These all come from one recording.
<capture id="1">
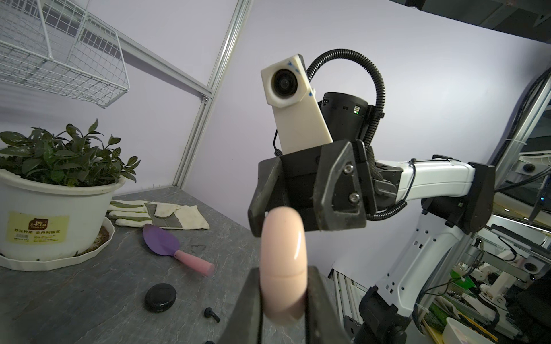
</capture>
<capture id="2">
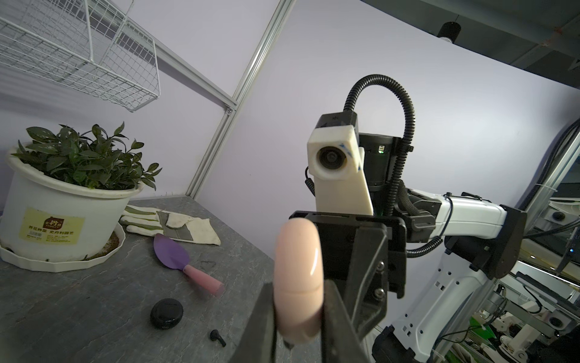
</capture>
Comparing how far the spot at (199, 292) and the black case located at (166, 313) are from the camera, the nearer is the black case located at (166, 313).
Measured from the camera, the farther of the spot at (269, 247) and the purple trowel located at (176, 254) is the spot at (269, 247).
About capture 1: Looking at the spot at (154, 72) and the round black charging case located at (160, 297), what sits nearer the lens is the round black charging case located at (160, 297).
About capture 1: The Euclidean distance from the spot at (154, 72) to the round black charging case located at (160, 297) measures 548mm.
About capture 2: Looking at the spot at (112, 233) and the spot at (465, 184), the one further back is the spot at (465, 184).
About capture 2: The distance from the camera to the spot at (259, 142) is 823mm.
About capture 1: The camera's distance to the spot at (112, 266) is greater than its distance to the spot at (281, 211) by 282mm.
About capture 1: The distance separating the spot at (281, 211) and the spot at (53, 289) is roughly 434mm.
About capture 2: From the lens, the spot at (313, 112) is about 779mm away.
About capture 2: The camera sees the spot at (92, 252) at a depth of 362mm.
